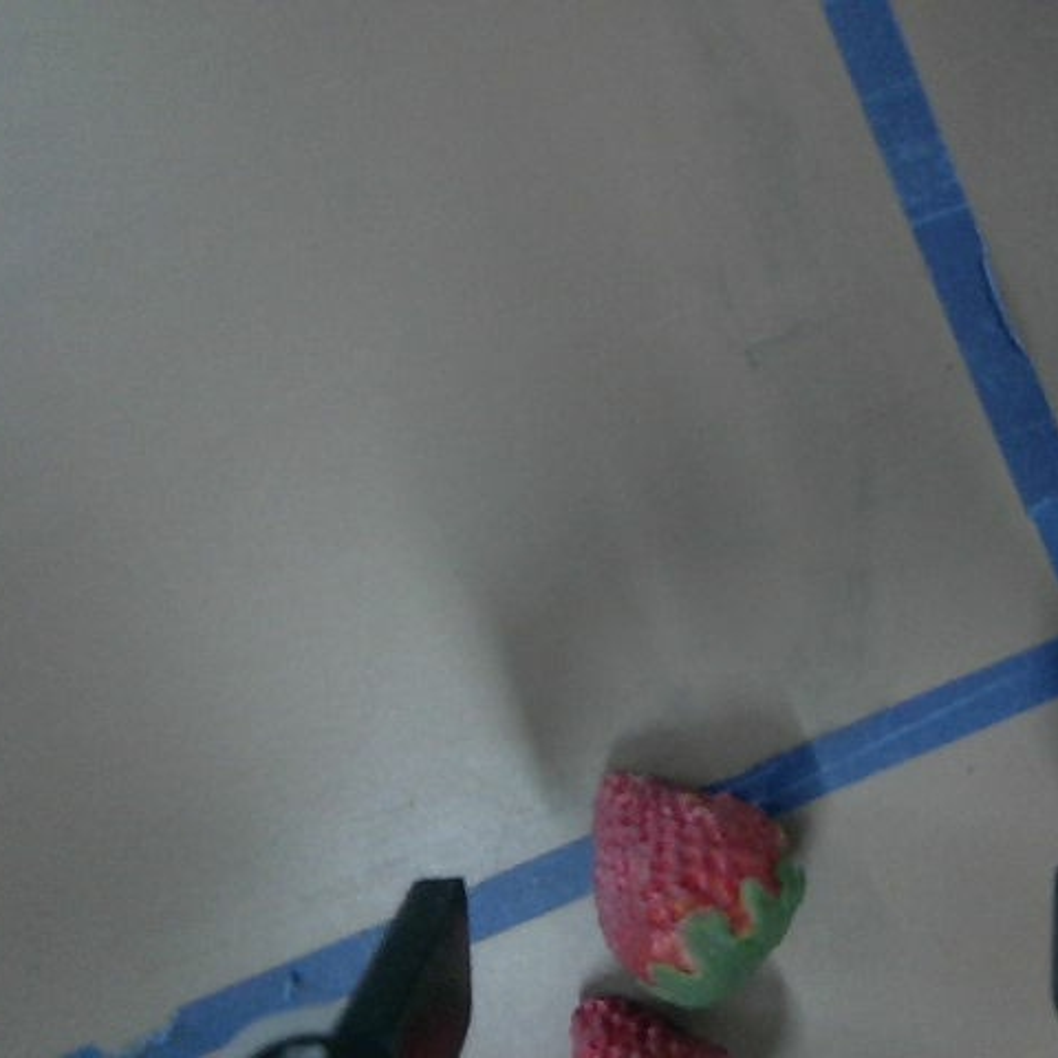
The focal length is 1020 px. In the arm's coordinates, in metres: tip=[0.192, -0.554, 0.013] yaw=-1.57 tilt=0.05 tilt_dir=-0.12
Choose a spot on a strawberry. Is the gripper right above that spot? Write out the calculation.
Strawberry: at (702, 887)
Spot straight below the gripper: (755, 900)
Error right in the picture ≈ -0.009 m
Error up in the picture ≈ 0.007 m
Picture right, in the arm's axes = (cos(yaw), sin(yaw)) = (cos(-1.57), sin(-1.57)) = (0.001, -1.000)
Picture up, in the arm's axes = (-sin(yaw), cos(yaw)) = (1.000, 0.001)
Move = error right × picture right + error up × picture up = -0.009 × (0.001, -1.000) + 0.007 × (1.000, 0.001) = (0.007, 0.009) m
Target = tip + move = (0.192, -0.554) + (0.007, 0.009) = (0.199, -0.545) m
Length of the move = √(0.007² + 0.009²) = 0.011 m
Lined up (within 0.02 m)? 0.011 < 0.02, so yes
